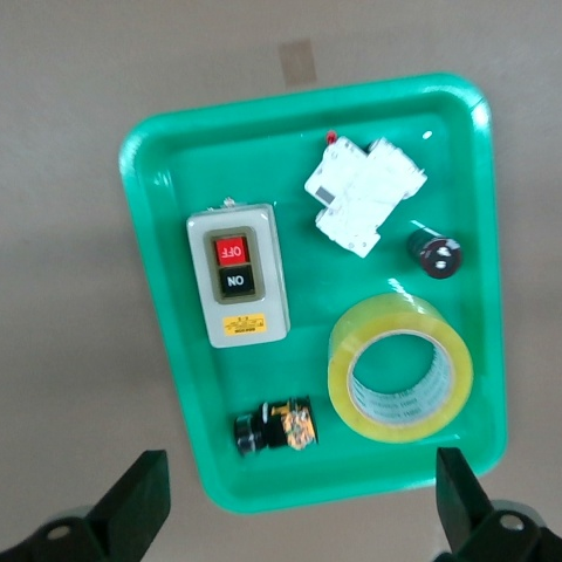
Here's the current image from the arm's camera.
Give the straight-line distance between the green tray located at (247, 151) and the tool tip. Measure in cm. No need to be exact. 25 cm in a straight line.
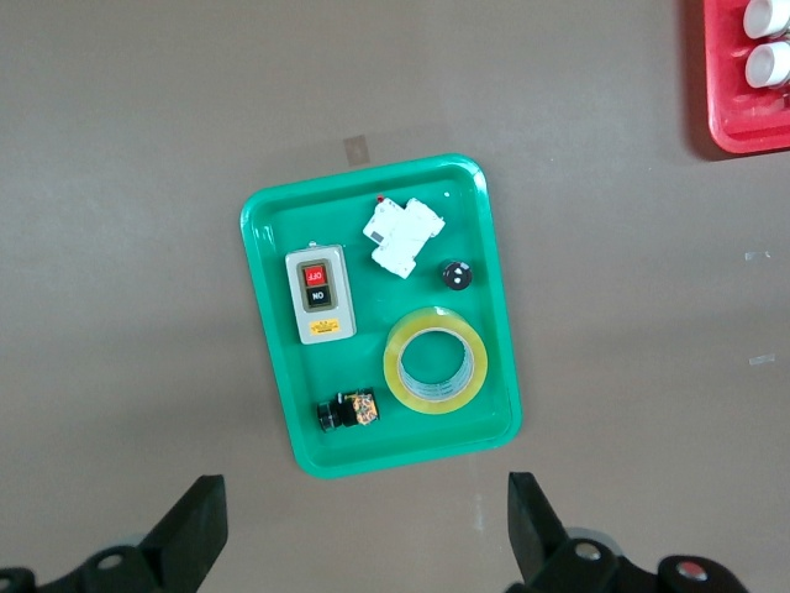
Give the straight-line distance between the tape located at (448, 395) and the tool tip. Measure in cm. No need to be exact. 37 cm in a straight line.
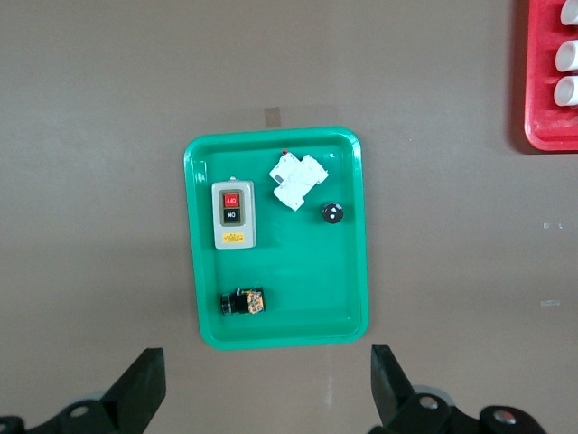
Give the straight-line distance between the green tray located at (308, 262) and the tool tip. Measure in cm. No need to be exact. 40 cm in a straight line.
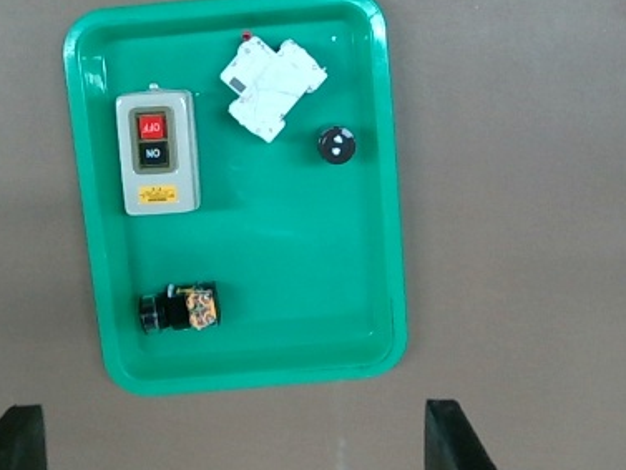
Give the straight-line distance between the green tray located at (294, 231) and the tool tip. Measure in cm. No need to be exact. 40 cm in a straight line.
